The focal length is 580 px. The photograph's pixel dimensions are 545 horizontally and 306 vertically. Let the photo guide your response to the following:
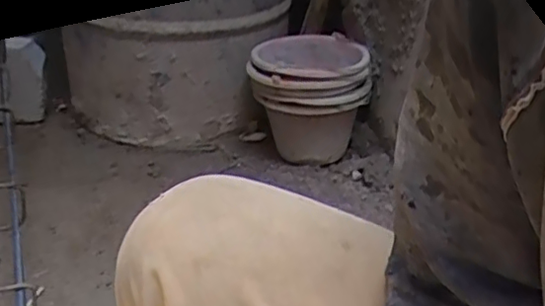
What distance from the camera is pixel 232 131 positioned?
1344 millimetres

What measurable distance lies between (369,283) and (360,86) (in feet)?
2.657

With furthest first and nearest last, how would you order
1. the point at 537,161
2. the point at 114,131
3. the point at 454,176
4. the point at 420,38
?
the point at 114,131, the point at 420,38, the point at 454,176, the point at 537,161

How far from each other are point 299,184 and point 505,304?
924 mm

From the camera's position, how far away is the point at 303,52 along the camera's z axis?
126.3cm

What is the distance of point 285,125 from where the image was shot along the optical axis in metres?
1.216

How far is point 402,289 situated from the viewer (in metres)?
0.347

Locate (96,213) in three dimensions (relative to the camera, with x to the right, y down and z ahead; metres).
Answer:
(-0.332, 0.114, 1.085)

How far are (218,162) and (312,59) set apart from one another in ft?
1.041

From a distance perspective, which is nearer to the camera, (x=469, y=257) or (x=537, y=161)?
(x=537, y=161)

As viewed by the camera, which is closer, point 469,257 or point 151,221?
point 469,257

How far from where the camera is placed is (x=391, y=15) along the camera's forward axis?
1171 millimetres

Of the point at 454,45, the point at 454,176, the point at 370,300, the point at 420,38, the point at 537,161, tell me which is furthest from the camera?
the point at 420,38

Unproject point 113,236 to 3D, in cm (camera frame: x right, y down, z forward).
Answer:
(-28.8, 15.1, 104.1)

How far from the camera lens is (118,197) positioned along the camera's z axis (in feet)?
3.744

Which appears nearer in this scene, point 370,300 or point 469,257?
point 469,257

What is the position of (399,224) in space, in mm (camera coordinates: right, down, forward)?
(78, 44, 356)

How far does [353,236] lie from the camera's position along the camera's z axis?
15.36 inches

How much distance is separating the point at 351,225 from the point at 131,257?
0.493ft

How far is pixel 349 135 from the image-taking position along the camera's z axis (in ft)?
4.186

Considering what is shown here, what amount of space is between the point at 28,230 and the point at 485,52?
0.936 m

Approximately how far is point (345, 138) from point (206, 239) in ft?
3.058

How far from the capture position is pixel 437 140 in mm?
297
